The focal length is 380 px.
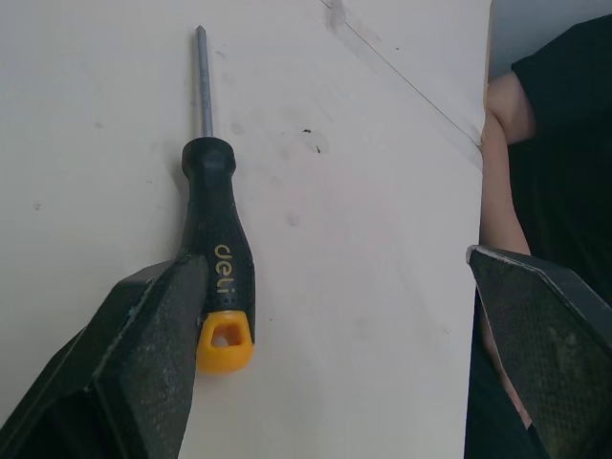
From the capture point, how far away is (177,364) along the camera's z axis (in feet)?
0.241

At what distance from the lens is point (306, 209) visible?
174mm

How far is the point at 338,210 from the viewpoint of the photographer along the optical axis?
7.29 inches

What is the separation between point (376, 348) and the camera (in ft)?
0.534

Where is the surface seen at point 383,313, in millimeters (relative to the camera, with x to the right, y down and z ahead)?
(36, 38, 174)

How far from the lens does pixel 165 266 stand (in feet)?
0.263

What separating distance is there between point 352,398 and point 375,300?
46 mm

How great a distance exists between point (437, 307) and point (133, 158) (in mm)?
159

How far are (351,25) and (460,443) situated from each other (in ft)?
0.880

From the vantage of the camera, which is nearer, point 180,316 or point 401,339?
point 180,316

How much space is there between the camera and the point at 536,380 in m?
0.071

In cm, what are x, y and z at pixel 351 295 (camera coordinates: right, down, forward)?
(2.0, 2.9, 16.7)

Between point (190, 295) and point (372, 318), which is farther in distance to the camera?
point (372, 318)

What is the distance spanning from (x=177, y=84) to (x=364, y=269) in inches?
4.60

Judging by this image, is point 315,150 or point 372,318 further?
point 315,150

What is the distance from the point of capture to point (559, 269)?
72 millimetres

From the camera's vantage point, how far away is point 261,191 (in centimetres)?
16.4

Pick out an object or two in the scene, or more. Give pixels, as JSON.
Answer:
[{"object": "table", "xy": [362, 173]}]
